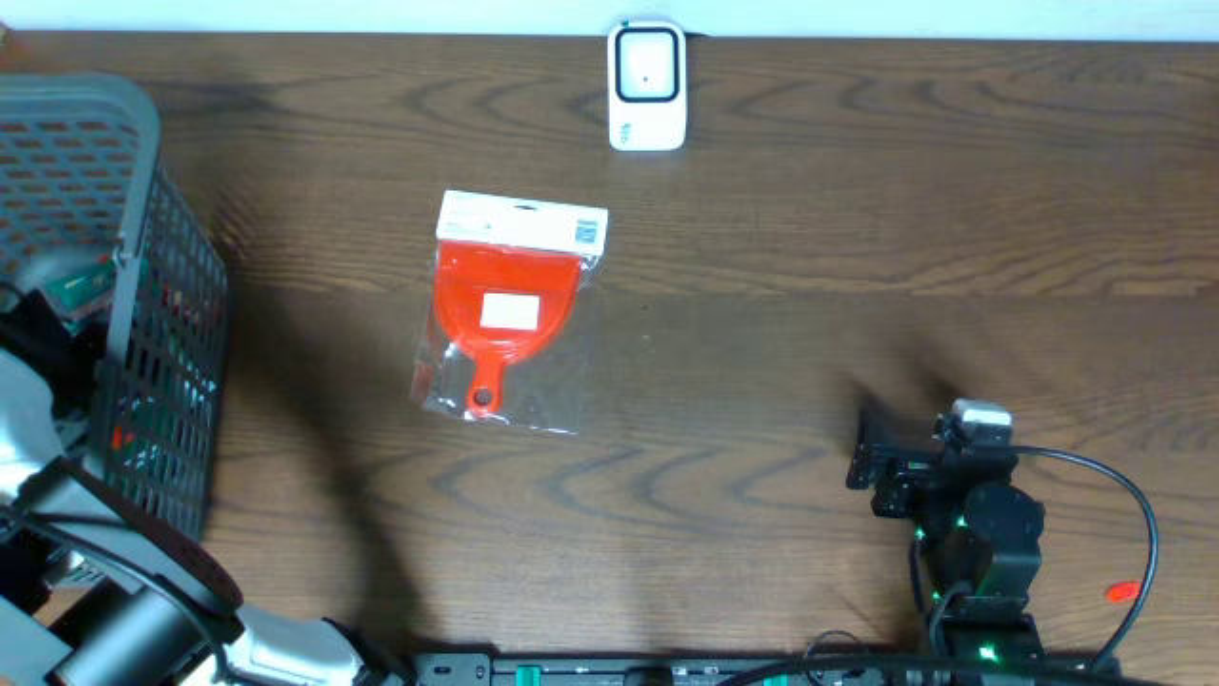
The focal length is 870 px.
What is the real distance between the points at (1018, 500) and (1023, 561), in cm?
5.2
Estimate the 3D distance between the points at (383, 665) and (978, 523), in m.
0.48
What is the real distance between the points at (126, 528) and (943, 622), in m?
0.56
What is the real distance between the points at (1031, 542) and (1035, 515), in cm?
2.6
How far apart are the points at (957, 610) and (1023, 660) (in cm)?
5.5
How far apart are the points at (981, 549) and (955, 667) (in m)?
0.09
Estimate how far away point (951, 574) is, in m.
0.69
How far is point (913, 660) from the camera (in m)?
0.71
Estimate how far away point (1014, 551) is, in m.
0.62
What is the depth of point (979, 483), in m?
0.66
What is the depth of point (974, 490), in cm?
65.9
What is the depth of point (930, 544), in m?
0.73
